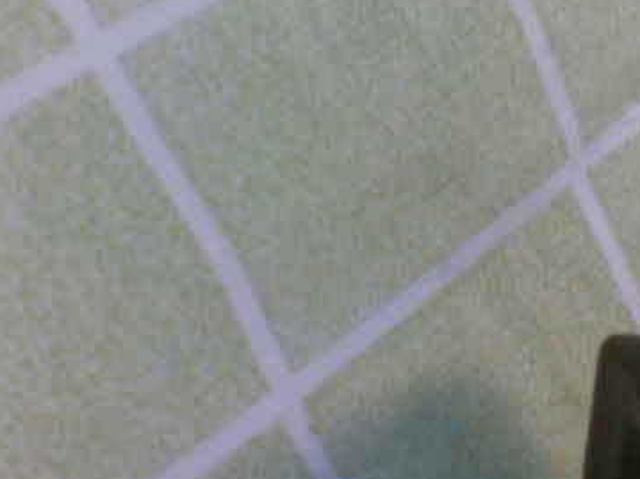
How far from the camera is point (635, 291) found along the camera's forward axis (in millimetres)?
135

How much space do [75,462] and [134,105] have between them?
3.3 cm

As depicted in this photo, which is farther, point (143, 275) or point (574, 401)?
point (574, 401)

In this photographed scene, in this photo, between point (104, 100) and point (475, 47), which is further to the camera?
point (475, 47)

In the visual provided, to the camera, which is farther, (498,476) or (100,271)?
(498,476)

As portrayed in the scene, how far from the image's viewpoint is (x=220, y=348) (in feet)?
0.34

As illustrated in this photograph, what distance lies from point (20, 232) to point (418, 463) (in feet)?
0.16

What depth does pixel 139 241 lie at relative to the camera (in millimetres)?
100

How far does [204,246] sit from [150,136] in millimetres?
12

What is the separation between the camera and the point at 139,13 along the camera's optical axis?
101mm

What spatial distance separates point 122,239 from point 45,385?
0.01 metres

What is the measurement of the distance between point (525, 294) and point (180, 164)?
1.81 inches

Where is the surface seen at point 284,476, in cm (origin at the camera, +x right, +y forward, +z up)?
(-0.4, 10.9, -2.4)

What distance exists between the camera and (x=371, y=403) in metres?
0.11

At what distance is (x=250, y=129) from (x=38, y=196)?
0.073 ft

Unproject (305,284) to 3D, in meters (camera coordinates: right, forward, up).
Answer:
(-0.001, 0.109, -0.005)

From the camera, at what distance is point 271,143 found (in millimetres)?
107

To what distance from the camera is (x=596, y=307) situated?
0.13m

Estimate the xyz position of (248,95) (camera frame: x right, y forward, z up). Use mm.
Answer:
(-7, 106, 14)

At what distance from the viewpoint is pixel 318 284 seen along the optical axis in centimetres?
11.0

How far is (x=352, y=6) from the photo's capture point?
0.11m
